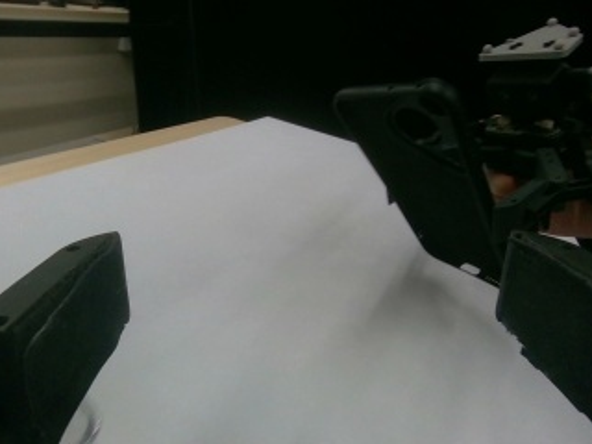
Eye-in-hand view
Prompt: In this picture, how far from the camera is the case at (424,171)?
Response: 0.239 m.

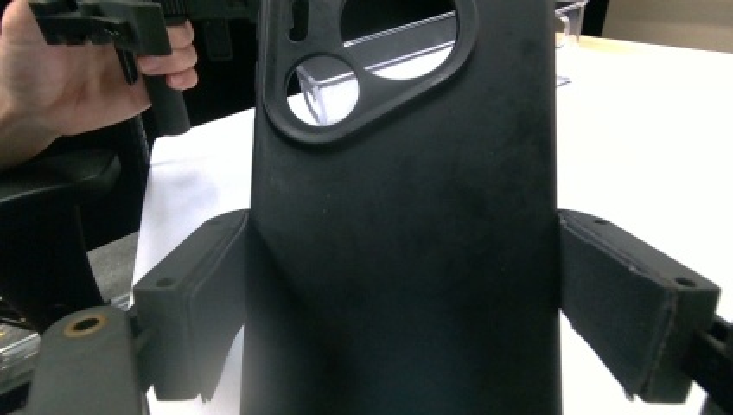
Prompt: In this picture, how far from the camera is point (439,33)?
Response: 0.391 m.

